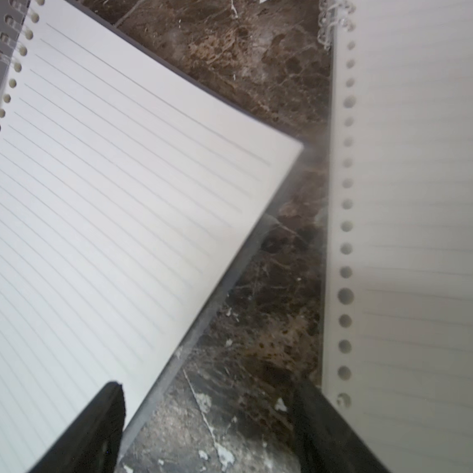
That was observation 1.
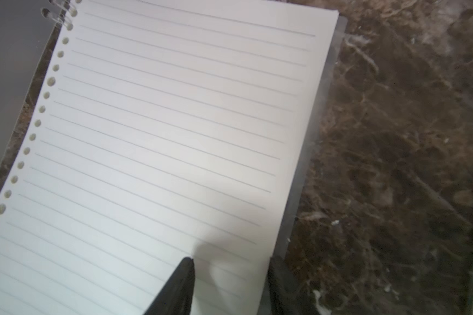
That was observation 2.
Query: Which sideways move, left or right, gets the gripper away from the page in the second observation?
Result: Right.
